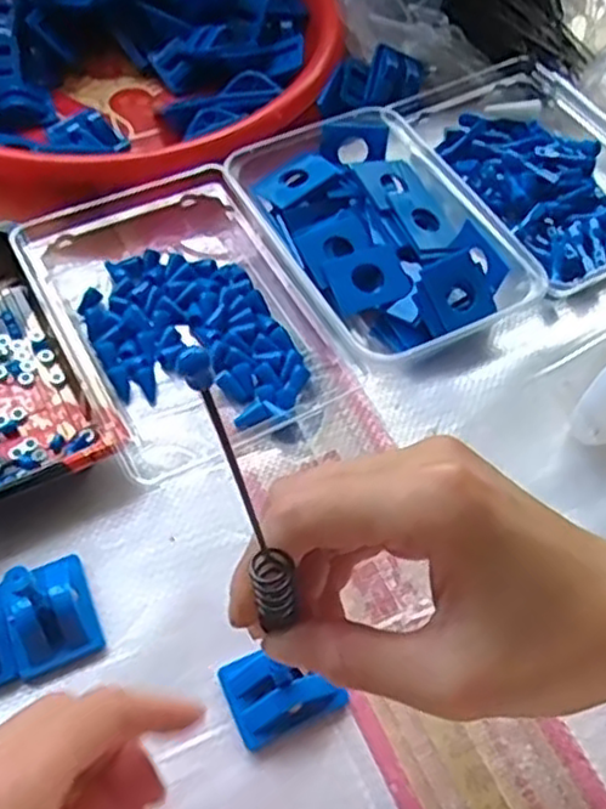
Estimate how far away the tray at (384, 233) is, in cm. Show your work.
Edge pixels: (294, 130), (463, 338)
Real size ≈ 14.6 cm
Size in the image = √((463 - 294)² + (338 - 130)²) = 268 px
Focal length ≈ 800 px
Distance = focal length · real size / size in the image = 800 · 14.6 / 268 = 43.6 cm
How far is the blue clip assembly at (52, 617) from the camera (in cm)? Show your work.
Edge pixels: (16, 566), (43, 676)
Real size ≈ 4.6 cm
Size in the image = √((43 - 16)² + (676 - 566)²) = 113 px
Distance = focal length · real size / size in the image = 800 · 4.6 / 113 = 32.6 cm
